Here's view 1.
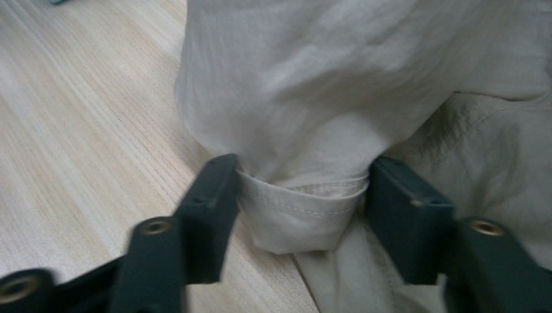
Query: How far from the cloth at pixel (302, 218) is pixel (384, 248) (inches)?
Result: 1.0 inches.
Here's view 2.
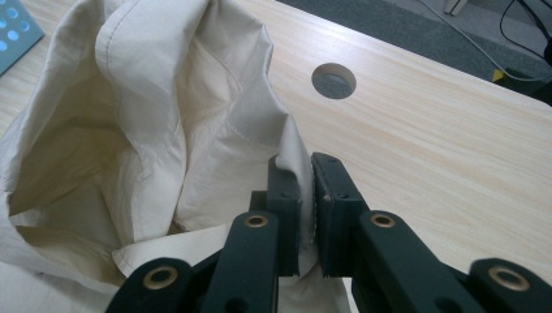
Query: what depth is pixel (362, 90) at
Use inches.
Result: 12.3 inches.
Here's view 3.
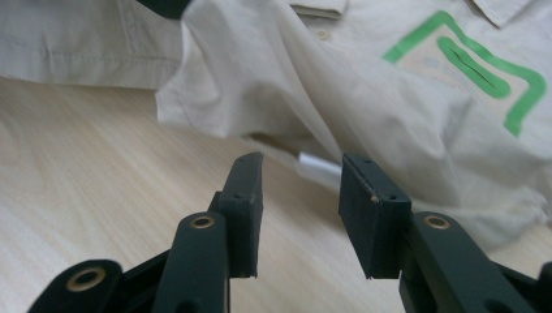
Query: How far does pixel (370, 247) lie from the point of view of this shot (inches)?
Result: 2.8 inches.
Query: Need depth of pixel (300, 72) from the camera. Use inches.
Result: 3.9 inches.
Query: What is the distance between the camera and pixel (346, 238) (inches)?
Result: 6.3 inches.
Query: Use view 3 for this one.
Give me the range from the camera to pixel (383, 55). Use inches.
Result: 8.3 inches.
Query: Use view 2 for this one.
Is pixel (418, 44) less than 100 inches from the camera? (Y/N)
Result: Y.
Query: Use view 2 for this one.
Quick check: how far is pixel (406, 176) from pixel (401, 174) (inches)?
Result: 0.2 inches.
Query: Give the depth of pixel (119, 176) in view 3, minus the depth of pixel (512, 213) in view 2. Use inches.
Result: -3.5 inches.
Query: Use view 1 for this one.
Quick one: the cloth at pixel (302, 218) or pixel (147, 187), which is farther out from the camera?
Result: Pixel (147, 187).
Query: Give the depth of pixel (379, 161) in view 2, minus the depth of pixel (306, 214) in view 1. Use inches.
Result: 7.8 inches.
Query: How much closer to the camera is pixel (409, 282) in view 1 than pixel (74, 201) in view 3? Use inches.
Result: 3.9 inches.
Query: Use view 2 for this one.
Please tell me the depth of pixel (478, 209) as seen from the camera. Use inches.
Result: 10.4 inches.
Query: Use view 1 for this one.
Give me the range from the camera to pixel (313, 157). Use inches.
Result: 3.2 inches.
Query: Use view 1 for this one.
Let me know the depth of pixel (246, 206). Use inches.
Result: 3.5 inches.
